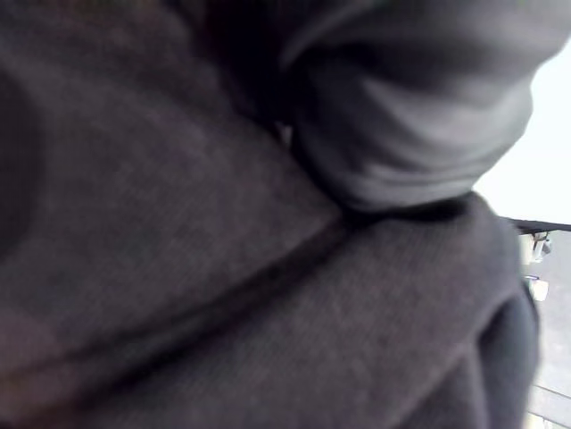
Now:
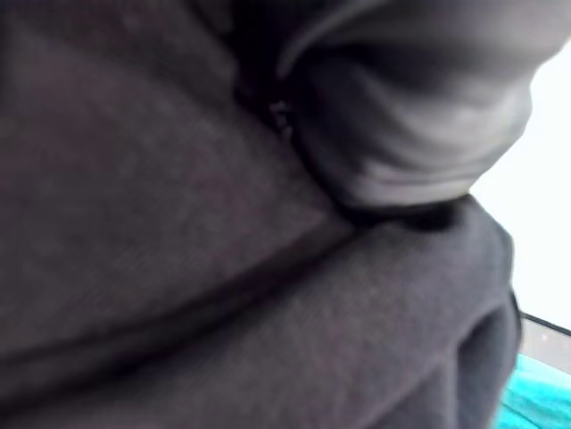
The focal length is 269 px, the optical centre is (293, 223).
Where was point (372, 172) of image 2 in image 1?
moved
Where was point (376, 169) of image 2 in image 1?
moved
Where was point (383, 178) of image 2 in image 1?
moved
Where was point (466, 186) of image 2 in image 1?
on the gripper
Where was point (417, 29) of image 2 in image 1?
on the gripper
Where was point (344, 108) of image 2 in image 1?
on the gripper
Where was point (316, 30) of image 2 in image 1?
on the gripper
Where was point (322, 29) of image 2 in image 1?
on the gripper
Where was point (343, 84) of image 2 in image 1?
on the gripper
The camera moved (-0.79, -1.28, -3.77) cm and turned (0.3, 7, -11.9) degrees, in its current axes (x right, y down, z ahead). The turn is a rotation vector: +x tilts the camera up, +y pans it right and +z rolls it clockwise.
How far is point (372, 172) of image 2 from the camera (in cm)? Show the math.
Same point in image 1: it moved, so can't triangulate
Depth by eye ≈ 6.0 cm
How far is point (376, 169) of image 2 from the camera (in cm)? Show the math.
Same point in image 1: it moved, so can't triangulate
Depth by eye ≈ 6.0 cm
